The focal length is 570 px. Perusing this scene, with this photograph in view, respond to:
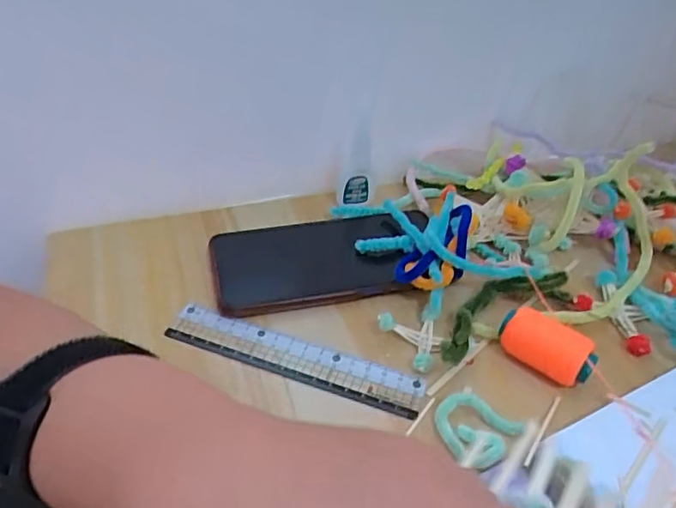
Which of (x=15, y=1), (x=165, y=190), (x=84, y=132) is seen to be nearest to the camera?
(x=15, y=1)

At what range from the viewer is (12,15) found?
289 mm

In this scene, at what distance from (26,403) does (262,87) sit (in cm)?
17.1

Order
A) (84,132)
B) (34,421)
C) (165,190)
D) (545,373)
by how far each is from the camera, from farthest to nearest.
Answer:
(165,190) → (84,132) → (545,373) → (34,421)

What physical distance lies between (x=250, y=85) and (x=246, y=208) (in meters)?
0.20

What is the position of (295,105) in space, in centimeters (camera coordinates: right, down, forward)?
(-2.3, -8.2, 31.4)

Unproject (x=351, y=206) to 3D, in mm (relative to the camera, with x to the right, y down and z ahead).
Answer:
(10, -37, 445)

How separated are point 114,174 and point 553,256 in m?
0.33

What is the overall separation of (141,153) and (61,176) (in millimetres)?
74

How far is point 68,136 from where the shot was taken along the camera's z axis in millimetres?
372

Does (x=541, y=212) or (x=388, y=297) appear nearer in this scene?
(x=388, y=297)

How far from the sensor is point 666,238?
16.35 inches

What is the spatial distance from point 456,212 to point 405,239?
44 millimetres

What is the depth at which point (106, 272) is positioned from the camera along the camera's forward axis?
392 millimetres

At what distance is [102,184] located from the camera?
0.42 m

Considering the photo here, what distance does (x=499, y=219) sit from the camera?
0.45 m

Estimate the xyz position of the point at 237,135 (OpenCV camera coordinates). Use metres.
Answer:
(-0.061, -0.072, 0.346)

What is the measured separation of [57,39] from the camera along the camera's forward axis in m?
0.29

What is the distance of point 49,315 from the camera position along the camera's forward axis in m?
0.27

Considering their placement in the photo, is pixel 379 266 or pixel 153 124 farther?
pixel 379 266

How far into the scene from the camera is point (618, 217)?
418 mm

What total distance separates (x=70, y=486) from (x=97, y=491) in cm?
1.6

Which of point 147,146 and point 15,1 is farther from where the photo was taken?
point 147,146
